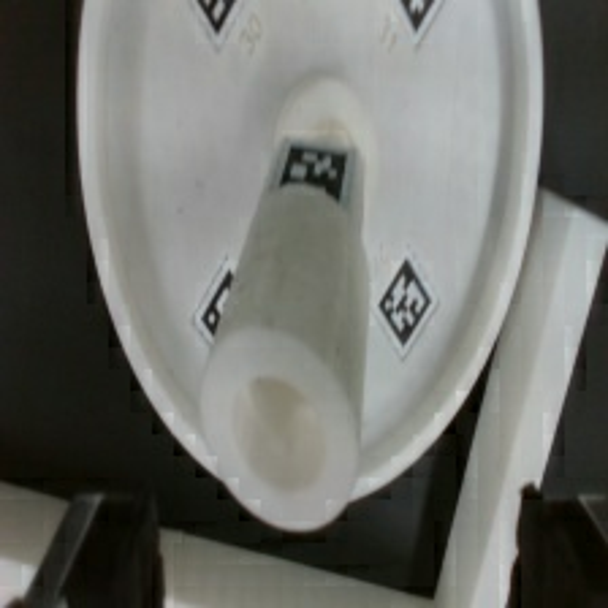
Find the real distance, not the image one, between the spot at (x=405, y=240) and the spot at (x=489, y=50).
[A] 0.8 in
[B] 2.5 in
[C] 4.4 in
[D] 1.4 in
B
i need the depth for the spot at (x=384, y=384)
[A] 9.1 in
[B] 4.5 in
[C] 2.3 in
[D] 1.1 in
A
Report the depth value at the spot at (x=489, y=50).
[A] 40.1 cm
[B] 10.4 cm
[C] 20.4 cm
C
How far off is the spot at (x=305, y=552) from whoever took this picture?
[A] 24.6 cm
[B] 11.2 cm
A
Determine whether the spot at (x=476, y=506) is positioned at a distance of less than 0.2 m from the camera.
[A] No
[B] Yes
A
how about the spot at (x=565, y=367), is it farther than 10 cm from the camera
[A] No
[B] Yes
B
